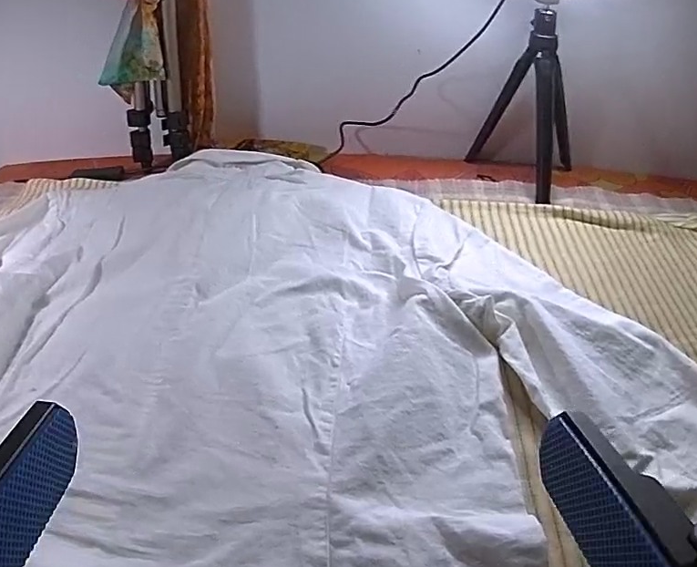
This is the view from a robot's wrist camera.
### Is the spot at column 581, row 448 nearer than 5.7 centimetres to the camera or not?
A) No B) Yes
A)

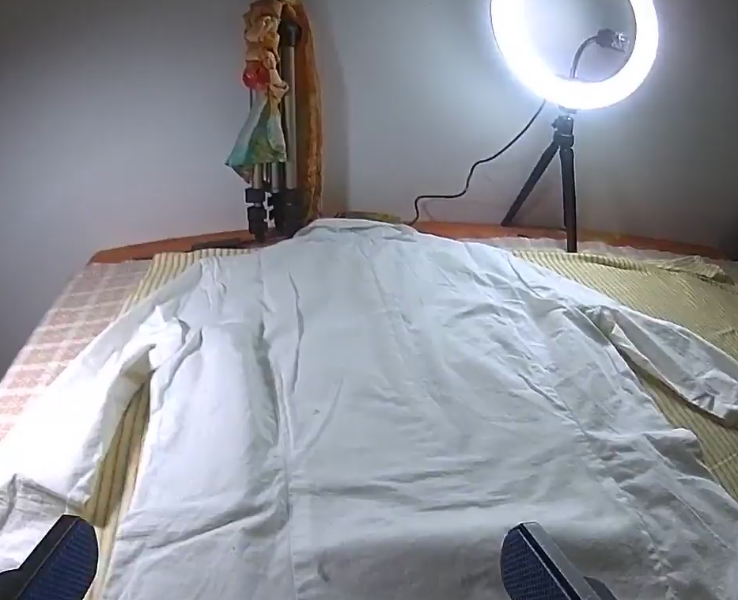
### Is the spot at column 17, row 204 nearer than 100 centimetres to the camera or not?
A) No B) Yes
B)

